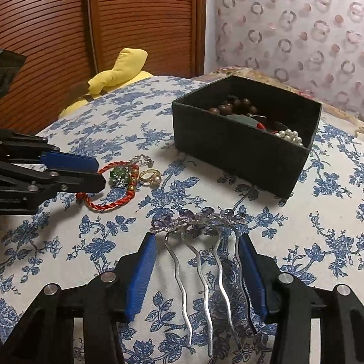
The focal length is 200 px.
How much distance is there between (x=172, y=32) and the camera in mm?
945

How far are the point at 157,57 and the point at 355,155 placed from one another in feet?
3.543

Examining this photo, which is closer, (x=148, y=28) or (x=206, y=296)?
(x=206, y=296)

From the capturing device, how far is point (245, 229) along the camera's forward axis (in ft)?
0.475

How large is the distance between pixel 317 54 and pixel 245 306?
2092mm

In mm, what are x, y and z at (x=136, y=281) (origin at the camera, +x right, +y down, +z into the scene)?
(-20, 43, 80)

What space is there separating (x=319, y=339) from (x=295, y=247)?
0.247ft

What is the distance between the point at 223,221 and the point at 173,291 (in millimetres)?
60

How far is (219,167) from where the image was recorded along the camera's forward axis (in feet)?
0.632

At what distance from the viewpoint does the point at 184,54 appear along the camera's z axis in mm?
1115

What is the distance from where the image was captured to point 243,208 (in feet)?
0.524

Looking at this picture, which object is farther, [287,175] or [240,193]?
[240,193]

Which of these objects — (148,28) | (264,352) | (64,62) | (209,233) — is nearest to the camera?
(264,352)

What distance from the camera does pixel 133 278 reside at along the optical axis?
0.260 feet

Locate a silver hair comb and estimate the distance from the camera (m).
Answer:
(198, 218), 0.141 m

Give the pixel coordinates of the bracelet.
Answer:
(106,208)

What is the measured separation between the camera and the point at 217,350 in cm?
8.7

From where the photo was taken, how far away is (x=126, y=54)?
1.808ft

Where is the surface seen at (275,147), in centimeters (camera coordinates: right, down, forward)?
(6.9, -2.6, 13.8)
